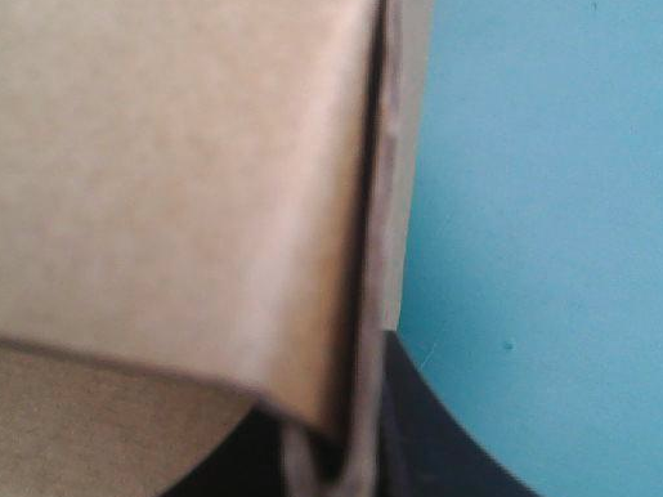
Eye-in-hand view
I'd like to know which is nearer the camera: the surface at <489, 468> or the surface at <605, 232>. The surface at <489, 468>
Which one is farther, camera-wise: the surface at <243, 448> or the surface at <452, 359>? The surface at <452, 359>
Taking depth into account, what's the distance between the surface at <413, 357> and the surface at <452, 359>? 1.8cm
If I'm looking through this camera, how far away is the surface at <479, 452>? 8.2cm
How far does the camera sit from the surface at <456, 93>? 31.1cm
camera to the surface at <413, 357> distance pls 30.9cm
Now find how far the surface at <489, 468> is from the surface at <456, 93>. 25.9cm
